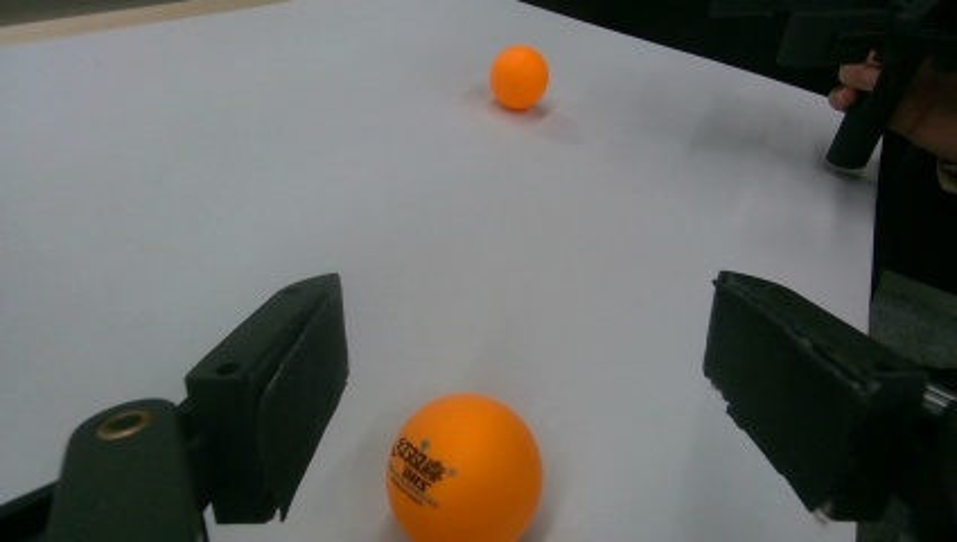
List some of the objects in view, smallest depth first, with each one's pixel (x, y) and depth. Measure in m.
- orange ping pong ball: [466, 468], 0.110 m
- orange ping pong ball: [517, 77], 0.316 m

